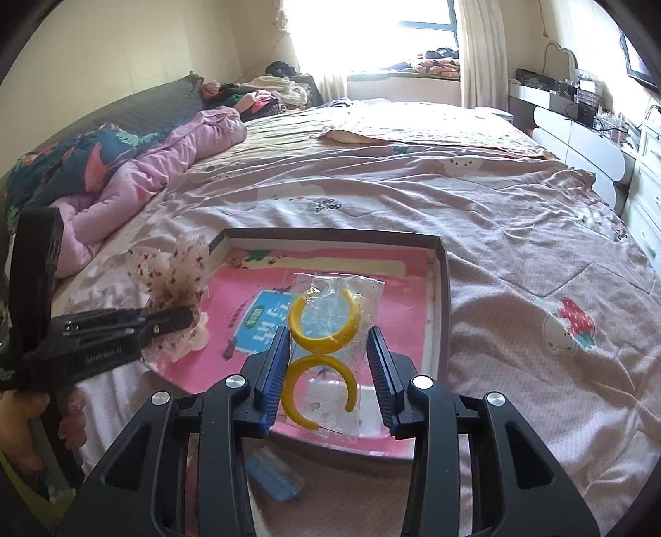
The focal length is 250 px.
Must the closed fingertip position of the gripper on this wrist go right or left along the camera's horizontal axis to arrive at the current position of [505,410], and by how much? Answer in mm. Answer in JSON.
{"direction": "right", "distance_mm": 53}

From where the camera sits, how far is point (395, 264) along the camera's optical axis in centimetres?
28.9

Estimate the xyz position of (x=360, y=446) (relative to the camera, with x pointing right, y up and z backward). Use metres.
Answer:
(0.025, -0.132, -0.157)

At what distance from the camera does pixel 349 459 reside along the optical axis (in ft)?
0.494

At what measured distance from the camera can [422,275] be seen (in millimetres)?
273

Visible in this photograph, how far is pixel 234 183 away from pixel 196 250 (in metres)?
0.454

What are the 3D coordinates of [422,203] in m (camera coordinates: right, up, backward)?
(0.150, 0.109, -0.375)

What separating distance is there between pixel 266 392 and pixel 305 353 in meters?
0.044

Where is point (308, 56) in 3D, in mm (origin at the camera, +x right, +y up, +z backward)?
(-203, 2220, -1918)

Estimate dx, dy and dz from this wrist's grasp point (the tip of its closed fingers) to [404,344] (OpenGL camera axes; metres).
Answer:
(0.069, -0.030, -0.089)

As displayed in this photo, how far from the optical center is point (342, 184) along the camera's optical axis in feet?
1.461

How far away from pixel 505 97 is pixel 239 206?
272.8 cm

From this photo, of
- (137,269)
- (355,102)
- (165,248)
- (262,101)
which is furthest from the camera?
(355,102)

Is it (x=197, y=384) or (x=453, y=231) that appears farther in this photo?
(x=453, y=231)

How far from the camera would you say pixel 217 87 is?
63.12 inches

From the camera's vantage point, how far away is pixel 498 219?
31.7 cm

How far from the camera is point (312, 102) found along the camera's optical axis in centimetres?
208.1

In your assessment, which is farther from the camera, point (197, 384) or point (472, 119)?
point (472, 119)

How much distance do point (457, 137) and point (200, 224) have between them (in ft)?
2.485

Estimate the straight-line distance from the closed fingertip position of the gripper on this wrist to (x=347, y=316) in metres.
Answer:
0.018

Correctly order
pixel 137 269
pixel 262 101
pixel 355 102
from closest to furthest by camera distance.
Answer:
pixel 137 269
pixel 262 101
pixel 355 102

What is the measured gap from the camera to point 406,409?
0.067 meters

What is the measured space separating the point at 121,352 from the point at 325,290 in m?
0.125

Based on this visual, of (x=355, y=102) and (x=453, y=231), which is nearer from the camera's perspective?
(x=453, y=231)

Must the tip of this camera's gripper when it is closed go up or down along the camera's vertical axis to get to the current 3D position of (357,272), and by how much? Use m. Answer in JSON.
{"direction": "up", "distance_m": 0.035}

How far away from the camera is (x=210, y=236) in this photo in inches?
16.37

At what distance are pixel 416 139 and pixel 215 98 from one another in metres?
1.889
